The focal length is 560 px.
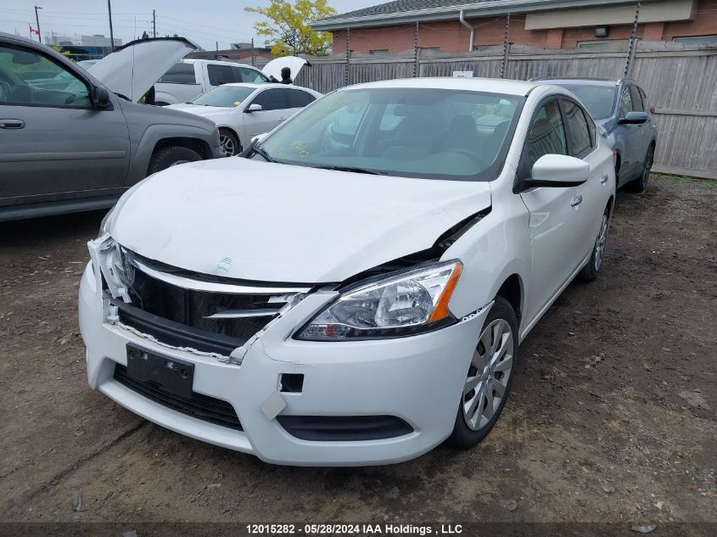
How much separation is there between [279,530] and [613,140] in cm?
661

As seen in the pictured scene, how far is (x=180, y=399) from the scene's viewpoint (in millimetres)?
2188

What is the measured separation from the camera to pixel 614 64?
11.4 m

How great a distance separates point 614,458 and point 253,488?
1650 mm

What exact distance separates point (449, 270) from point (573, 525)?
1109 millimetres

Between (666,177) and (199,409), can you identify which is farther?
(666,177)

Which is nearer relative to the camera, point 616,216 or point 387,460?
point 387,460

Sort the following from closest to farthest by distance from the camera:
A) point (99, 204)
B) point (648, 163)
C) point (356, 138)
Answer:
point (356, 138)
point (99, 204)
point (648, 163)

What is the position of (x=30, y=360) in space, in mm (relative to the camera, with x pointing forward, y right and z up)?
(3244, -1903, -537)

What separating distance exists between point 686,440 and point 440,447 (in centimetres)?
127

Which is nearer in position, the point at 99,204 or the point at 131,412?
the point at 131,412

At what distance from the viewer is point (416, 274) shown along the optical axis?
2.11m

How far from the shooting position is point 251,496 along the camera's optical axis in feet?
7.36

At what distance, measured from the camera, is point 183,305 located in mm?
2178

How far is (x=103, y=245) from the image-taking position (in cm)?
251

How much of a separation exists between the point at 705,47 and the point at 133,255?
37.4 ft

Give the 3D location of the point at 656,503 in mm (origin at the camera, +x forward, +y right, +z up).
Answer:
(2314, 1234, -974)

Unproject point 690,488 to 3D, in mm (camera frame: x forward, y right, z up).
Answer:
(2422, 1439, -953)

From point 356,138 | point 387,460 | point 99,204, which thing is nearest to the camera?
point 387,460

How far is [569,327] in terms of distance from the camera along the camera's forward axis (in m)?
4.12

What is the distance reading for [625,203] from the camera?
8.47 m

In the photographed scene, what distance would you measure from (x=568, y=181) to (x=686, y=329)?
81.9 inches

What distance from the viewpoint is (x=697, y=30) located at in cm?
1320
